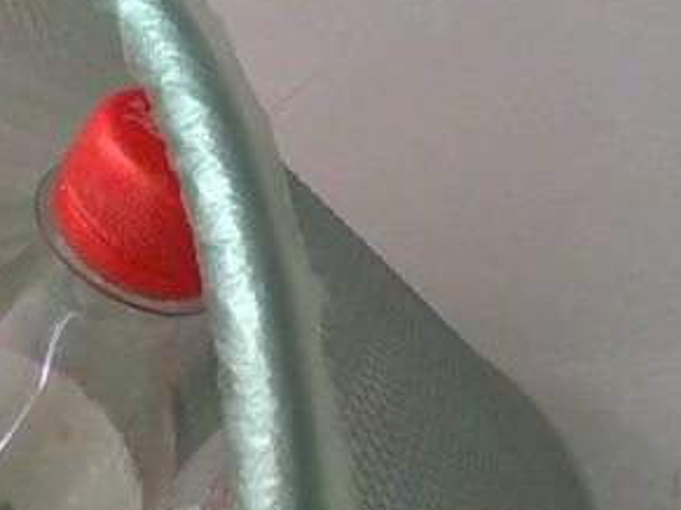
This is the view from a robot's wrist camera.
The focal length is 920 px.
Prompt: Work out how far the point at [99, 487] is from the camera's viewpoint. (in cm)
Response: 15.1

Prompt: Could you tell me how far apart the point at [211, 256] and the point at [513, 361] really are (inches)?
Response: 11.3

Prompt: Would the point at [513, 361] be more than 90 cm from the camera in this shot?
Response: no

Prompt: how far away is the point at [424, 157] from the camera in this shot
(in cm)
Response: 40.6

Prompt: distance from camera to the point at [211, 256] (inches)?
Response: 3.5

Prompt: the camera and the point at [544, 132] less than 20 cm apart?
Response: no

